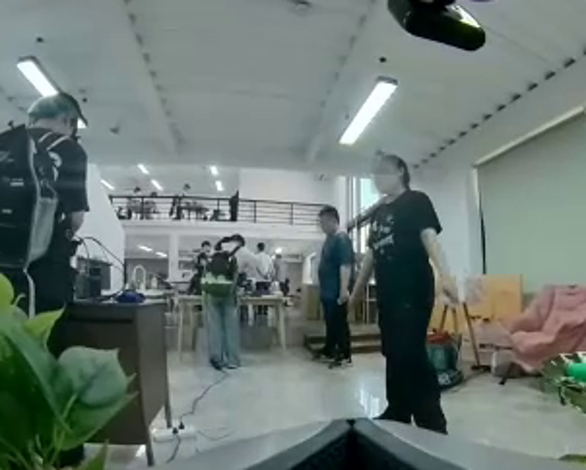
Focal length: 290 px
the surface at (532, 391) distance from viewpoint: 5 feet
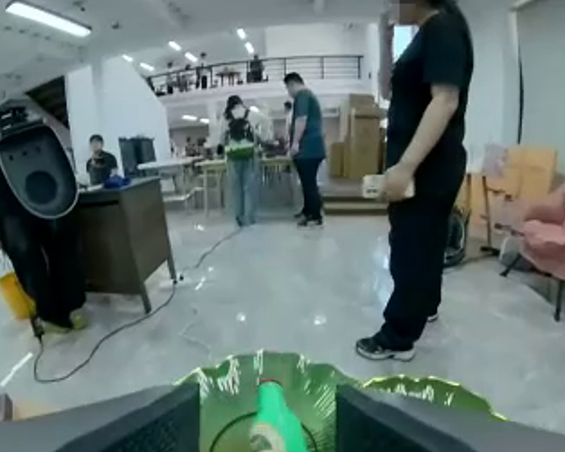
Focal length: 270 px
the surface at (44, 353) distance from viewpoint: 4 feet
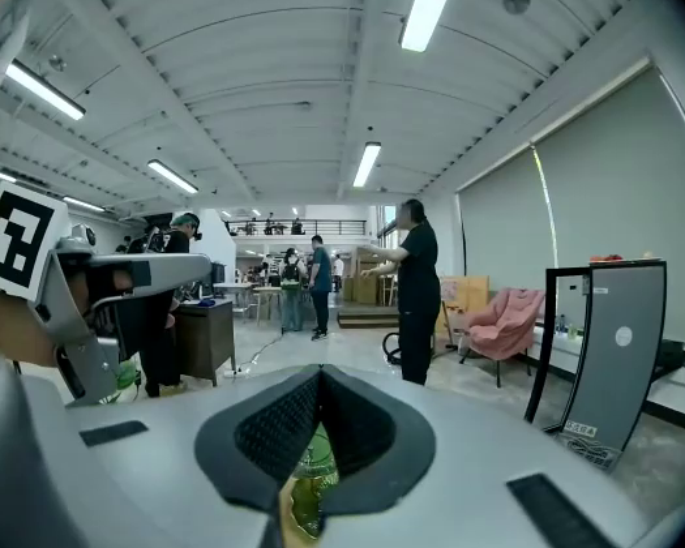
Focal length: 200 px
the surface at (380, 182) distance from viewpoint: 12 feet
